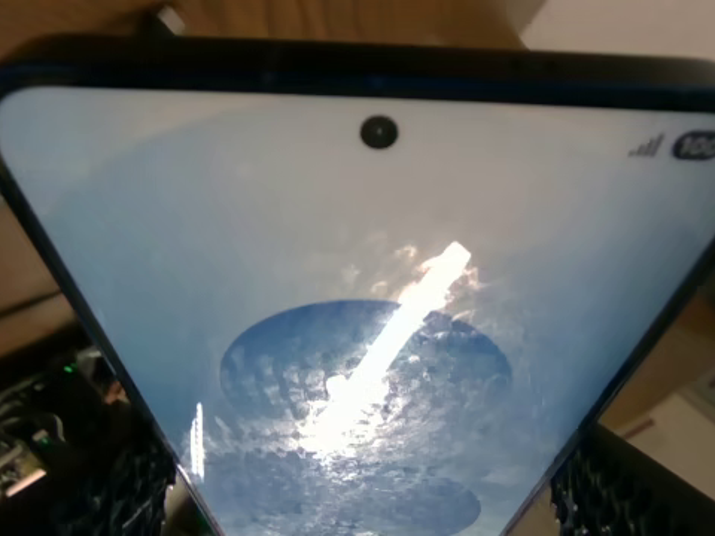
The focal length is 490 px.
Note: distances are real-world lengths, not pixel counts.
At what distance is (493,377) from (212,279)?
42mm

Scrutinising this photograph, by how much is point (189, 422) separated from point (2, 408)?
52.8 centimetres

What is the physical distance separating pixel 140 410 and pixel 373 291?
4.5cm

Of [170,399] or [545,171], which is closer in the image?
[545,171]

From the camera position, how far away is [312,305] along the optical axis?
63 mm

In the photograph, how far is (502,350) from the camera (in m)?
0.067

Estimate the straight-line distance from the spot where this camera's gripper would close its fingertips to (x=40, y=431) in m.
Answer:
0.544

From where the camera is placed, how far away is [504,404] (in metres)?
0.074

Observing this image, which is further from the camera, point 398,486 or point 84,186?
point 398,486

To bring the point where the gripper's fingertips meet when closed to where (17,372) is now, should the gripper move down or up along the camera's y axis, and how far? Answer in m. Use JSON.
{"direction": "down", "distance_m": 0.068}

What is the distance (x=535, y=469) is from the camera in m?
0.085

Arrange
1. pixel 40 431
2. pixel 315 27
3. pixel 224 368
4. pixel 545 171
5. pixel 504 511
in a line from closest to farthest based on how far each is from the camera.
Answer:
pixel 545 171 → pixel 224 368 → pixel 504 511 → pixel 315 27 → pixel 40 431

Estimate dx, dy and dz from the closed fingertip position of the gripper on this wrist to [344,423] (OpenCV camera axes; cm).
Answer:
(-0.3, -0.9, -1.7)

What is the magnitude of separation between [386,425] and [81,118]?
6.0cm

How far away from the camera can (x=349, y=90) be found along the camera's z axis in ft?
0.151

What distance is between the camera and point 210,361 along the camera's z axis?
7.0 cm

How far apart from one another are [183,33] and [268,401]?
0.156m

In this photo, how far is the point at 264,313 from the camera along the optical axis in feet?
0.209

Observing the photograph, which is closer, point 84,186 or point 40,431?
point 84,186

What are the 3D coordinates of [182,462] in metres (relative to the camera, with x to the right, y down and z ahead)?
(-0.031, 0.035, 0.087)

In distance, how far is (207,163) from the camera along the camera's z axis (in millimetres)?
51

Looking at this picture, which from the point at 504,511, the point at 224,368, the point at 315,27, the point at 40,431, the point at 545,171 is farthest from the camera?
the point at 40,431

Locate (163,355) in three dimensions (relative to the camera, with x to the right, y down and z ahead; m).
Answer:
(-0.028, 0.012, 0.070)

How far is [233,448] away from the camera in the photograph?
83 mm

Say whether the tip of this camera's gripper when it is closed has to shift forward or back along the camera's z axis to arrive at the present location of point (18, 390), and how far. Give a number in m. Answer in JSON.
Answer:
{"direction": "forward", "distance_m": 0.390}

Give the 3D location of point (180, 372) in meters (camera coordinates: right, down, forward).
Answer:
(-0.026, 0.016, 0.072)

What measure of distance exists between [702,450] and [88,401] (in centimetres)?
243.8
